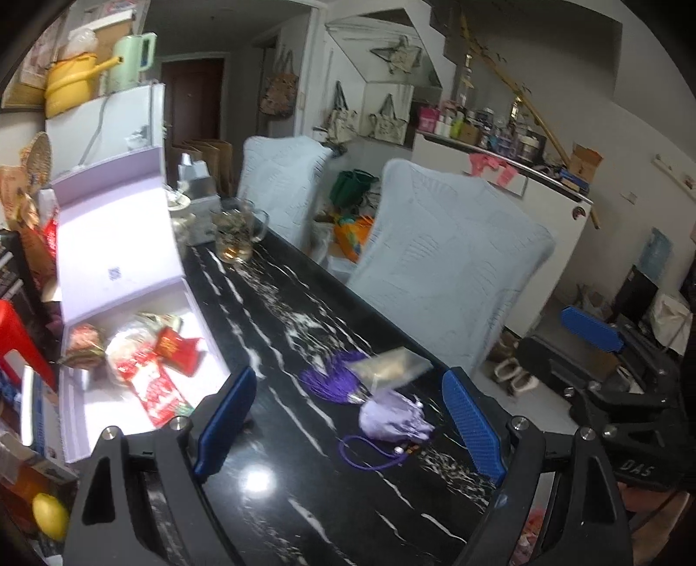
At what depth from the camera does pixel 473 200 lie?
542mm

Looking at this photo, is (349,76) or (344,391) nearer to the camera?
(344,391)

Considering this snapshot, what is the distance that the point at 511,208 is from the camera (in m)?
0.489

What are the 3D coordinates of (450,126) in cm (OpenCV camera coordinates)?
(65.4, -105.2, 134.0)

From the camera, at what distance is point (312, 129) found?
1.752 m

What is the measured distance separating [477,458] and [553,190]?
1.504 m

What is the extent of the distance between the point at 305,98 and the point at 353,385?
6.532 feet

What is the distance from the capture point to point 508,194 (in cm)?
119.2

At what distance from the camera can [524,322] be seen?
54.73 inches

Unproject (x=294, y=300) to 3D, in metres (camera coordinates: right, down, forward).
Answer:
(-0.083, 0.009, 0.426)

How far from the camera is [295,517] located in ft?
0.589

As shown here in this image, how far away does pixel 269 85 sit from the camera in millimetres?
1703

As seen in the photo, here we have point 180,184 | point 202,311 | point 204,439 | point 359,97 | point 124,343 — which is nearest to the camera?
point 204,439

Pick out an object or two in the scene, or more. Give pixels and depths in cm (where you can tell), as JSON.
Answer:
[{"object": "black marble table", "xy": [279, 331], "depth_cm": 36.8}, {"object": "lilac drawstring pouch", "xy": [392, 420], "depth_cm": 24.6}, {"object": "purple tassel", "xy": [335, 383], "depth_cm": 31.2}, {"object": "open lilac box", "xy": [131, 270], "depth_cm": 29.8}, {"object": "lemon", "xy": [50, 516]}, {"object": "glass mug", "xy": [237, 237]}]

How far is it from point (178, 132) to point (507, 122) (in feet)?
12.221

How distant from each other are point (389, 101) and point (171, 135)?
110.70 inches

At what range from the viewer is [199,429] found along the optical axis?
68mm

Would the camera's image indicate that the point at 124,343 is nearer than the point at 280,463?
No
